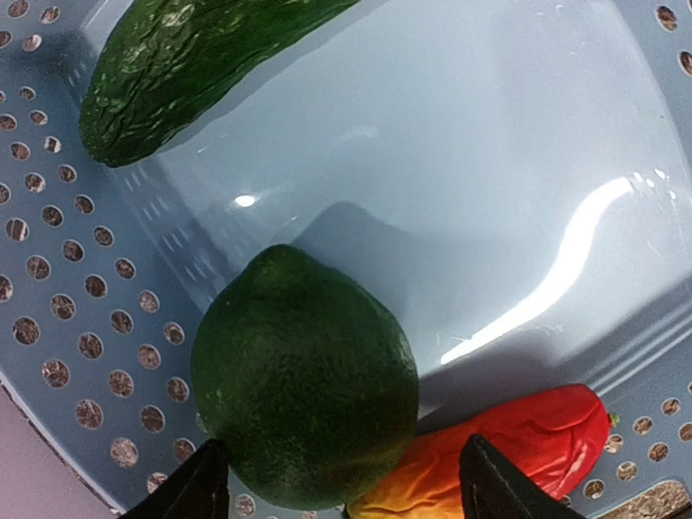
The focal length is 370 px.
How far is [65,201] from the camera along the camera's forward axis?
10.7 cm

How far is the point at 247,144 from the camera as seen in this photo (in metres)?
0.117

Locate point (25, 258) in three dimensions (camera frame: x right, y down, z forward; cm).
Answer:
(-9.5, -0.1, 8.6)

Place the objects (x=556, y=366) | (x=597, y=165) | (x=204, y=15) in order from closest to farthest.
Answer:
(x=204, y=15)
(x=597, y=165)
(x=556, y=366)

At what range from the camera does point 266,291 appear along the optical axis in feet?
0.285

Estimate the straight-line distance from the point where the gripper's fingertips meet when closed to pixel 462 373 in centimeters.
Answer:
6.0

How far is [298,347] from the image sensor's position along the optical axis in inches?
3.15

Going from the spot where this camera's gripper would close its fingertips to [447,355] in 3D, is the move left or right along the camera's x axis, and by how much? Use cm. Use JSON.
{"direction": "right", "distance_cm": 3.8}

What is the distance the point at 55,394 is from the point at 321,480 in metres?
0.076

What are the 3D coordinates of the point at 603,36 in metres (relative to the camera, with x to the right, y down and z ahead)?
(0.087, -0.073, 0.083)

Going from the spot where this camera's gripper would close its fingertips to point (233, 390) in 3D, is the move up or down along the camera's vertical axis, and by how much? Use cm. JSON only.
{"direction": "up", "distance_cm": 2.4}

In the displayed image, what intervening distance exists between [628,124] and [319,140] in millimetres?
105

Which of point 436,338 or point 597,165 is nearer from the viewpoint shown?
point 597,165

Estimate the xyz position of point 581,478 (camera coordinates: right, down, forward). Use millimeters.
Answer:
(84, 74, 92)

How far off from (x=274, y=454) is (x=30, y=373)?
7.0cm

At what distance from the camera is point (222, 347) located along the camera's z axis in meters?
0.086

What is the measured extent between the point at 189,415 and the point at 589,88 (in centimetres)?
17.1

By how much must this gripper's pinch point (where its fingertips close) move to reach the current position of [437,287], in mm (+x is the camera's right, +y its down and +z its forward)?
(31, -45, 29)

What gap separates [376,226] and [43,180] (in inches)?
4.71

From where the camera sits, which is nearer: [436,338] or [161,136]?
[161,136]

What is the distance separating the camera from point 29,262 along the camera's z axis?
87 mm

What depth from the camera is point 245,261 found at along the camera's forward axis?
0.131 metres

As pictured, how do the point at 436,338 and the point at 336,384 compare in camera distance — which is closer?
the point at 336,384

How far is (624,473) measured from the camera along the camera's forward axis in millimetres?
94

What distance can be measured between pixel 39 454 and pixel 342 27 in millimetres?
421

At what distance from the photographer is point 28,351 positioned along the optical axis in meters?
0.076

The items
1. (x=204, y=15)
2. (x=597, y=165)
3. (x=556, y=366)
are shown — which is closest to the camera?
(x=204, y=15)
